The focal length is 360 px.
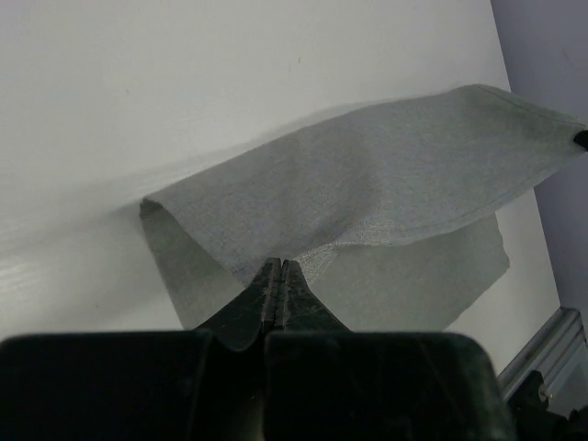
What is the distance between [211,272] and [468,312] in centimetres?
39.4

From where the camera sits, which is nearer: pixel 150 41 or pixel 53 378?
pixel 53 378

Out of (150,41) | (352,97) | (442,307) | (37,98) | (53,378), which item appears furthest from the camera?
(442,307)

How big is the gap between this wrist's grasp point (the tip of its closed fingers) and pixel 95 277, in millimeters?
188

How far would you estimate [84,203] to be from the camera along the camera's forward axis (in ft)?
0.87

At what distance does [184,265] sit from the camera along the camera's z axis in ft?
1.00

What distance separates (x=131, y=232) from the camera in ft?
0.93

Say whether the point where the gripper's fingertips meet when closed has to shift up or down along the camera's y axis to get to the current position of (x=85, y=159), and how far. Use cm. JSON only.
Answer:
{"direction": "up", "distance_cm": 6.6}

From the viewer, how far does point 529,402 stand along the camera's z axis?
23.21 inches

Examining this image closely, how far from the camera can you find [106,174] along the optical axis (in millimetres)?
274

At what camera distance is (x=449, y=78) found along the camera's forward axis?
534 millimetres

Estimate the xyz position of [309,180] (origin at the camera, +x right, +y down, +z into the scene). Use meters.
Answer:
(0.010, -0.037, 0.298)

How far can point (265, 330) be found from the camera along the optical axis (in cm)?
7.8

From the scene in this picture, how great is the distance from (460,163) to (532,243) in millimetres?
409

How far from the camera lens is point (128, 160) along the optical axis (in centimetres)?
28.4

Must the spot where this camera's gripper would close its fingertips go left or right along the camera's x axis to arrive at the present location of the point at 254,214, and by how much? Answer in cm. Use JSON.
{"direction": "left", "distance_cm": 2.5}

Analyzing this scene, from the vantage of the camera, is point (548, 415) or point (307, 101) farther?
point (548, 415)

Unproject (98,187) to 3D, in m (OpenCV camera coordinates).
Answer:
(-0.150, -0.029, 0.271)

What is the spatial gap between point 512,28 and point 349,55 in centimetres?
42.6

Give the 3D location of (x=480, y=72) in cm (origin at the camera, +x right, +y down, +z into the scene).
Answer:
(30.3, -25.3, 58.5)

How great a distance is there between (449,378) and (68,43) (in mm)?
332

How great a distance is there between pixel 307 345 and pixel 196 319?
0.968 feet

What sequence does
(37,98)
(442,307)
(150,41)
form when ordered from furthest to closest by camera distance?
(442,307)
(150,41)
(37,98)

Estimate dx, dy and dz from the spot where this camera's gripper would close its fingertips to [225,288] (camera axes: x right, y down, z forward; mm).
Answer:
(-58, 40, 174)

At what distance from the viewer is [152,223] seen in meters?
0.29

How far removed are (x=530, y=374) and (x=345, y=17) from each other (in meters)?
0.63

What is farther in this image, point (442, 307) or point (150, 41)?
point (442, 307)
